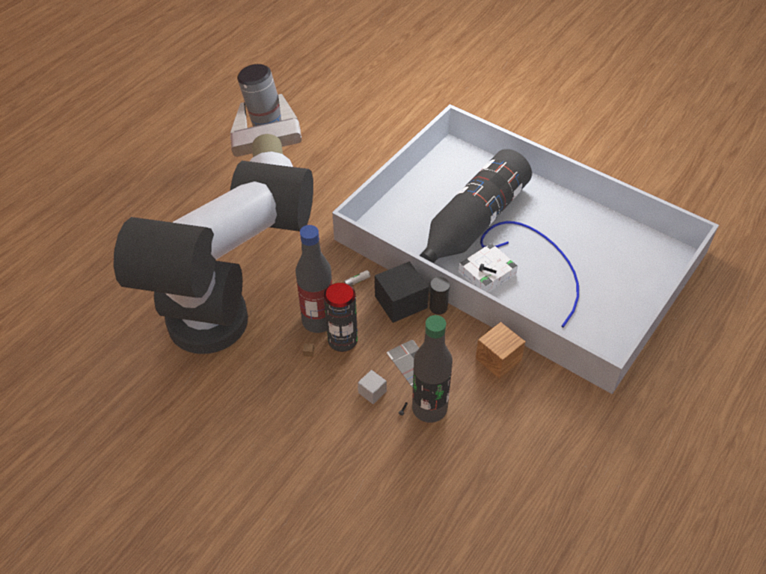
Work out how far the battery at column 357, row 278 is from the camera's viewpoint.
About 1.58 m.
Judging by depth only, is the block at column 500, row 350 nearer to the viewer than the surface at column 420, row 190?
Yes.
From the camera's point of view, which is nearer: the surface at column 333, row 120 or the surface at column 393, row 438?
The surface at column 393, row 438.
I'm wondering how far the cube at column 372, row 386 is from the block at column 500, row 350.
About 0.22 m.
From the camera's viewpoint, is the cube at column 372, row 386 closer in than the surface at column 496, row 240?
Yes.
